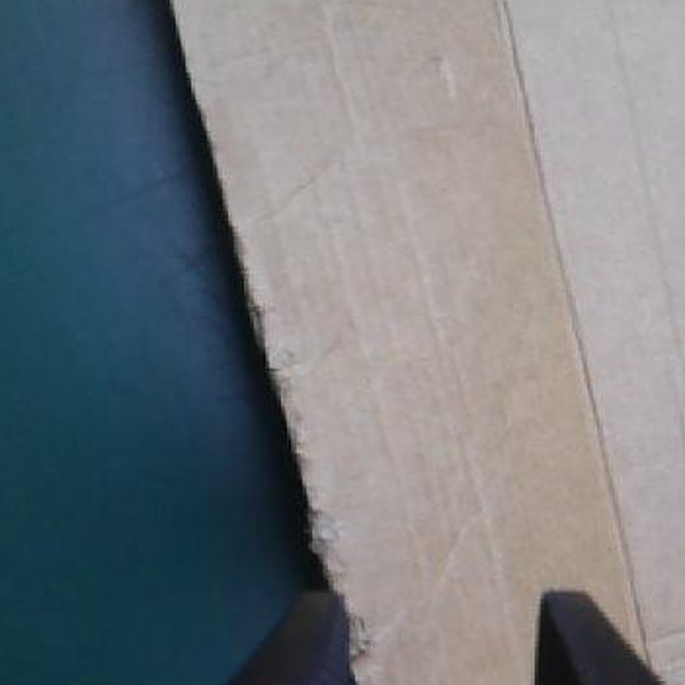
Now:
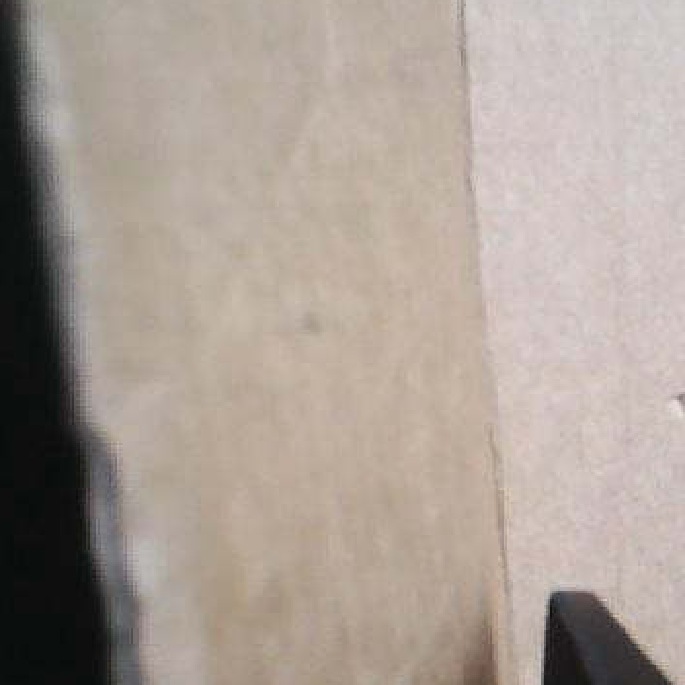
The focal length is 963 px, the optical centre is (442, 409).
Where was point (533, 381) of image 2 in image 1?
[599, 299]
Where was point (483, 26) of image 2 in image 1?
[544, 108]
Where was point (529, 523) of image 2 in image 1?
[607, 386]
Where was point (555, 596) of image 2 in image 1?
on the gripper
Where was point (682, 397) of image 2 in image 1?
out of view
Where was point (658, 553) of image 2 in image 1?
out of view
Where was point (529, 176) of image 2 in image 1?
[583, 182]
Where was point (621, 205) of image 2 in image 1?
[649, 196]
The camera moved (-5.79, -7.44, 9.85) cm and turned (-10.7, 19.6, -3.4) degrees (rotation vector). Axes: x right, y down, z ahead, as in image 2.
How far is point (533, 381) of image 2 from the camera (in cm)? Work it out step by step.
In image 1: (599, 299)
Lens distortion: small
Corrected for the turn = (599, 299) rotated by (10.7, -19.6, 3.4) degrees = (277, 109)
Shift in y = 109 - 381 = -272 px
Pixels from centre = 109 - 409 = -300 px
Depth = (focal length × move down - pixels from centre × move ahead) / shift = (963 × (-7.44) - (-300) × 9.85) / (-272) = (-7164.72 - (-2955)) / (-272) = -4209.72 / (-272) = 15.5 cm
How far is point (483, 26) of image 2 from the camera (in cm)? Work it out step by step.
In image 1: (544, 108)
Lens distortion: small
Corrected for the turn = (544, 108) rotated by (10.7, -19.6, 3.4) degrees = (229, -117)
Shift in x = 229 - 483 = -254 px
Pixels from centre = 229 - 442 = -213 px
Depth = (focal length × move right - pixels from centre × move ahead) / shift = (963 × (-5.79) - (-213) × 9.85) / (-254) = (-5575.77 - (-2098.05)) / (-254) = -3477.72 / (-254) = 13.7 cm
